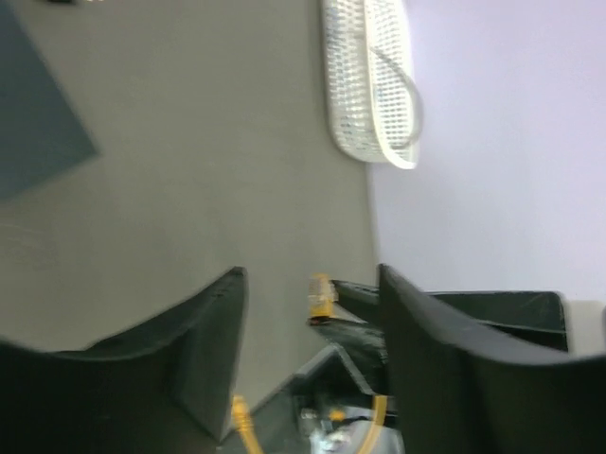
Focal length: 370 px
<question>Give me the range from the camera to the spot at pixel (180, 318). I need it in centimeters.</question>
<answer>9.3 centimeters from the camera.</answer>
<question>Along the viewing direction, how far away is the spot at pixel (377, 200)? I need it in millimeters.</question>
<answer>I'd estimate 778 millimeters.</answer>
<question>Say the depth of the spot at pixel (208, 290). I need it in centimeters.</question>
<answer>Looks like 11.6 centimeters.</answer>
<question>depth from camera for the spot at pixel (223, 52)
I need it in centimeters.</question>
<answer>Somewhere near 37.9 centimeters.</answer>
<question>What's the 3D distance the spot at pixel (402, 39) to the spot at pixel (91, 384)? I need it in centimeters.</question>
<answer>Close to 82.5 centimeters.</answer>
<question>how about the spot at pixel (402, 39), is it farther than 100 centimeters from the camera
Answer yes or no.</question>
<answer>No</answer>
